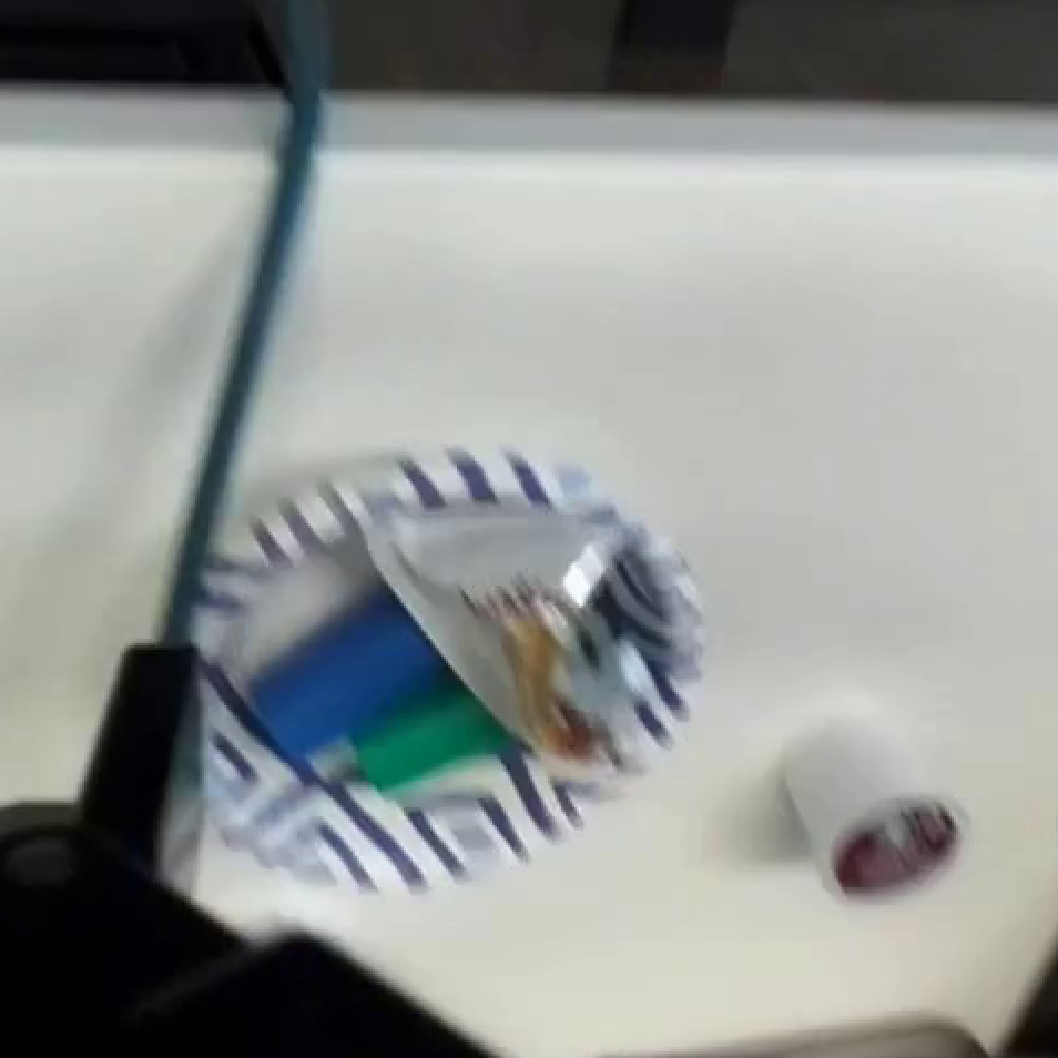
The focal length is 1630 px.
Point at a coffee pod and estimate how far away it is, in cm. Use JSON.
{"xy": [863, 806], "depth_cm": 48.8}
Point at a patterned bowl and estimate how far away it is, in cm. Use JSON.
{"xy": [446, 830], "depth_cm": 48.0}
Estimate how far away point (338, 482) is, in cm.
41.8
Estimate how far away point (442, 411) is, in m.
0.428
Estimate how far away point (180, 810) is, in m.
0.137
